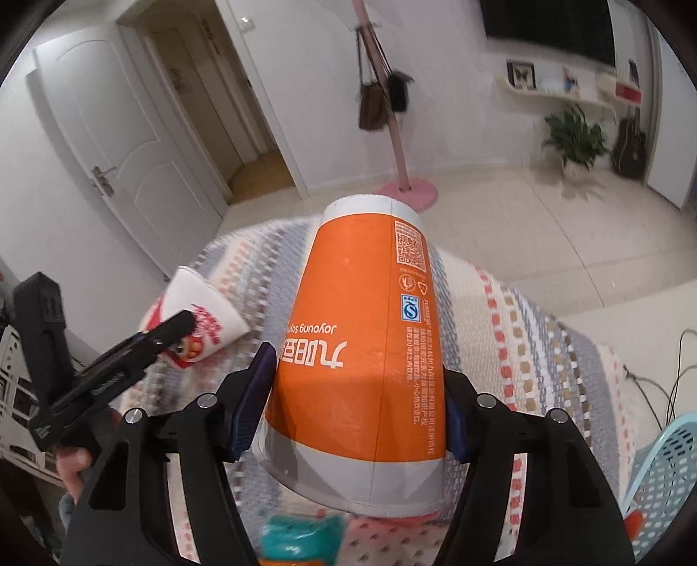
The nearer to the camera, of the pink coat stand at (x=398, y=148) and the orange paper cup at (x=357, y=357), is the orange paper cup.
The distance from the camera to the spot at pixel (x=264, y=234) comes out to 30.6 cm.
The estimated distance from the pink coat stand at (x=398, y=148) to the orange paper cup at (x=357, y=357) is 143.0 cm.
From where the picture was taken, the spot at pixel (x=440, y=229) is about 128.6 cm away.
